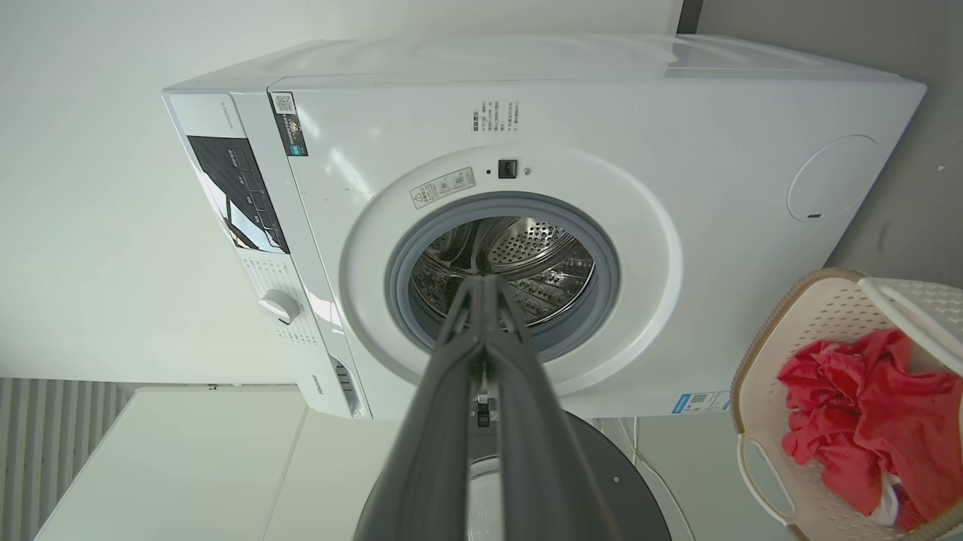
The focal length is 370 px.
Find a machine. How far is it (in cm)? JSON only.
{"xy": [636, 171], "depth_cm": 41.9}
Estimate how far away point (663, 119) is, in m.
0.385
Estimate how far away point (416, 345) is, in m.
0.619
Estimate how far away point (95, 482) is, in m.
1.220
